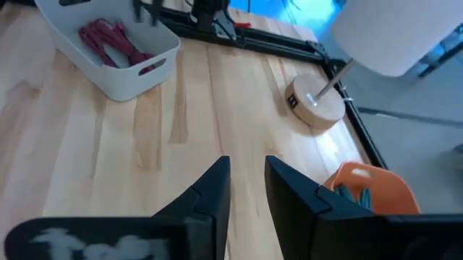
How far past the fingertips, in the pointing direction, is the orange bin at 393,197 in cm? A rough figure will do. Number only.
24
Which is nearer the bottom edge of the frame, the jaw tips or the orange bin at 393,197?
the orange bin at 393,197
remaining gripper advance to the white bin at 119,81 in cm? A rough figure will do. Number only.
25
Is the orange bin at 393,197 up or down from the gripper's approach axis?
down
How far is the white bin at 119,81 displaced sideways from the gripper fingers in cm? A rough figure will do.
left 17
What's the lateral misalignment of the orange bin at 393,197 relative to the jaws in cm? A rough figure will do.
right 27
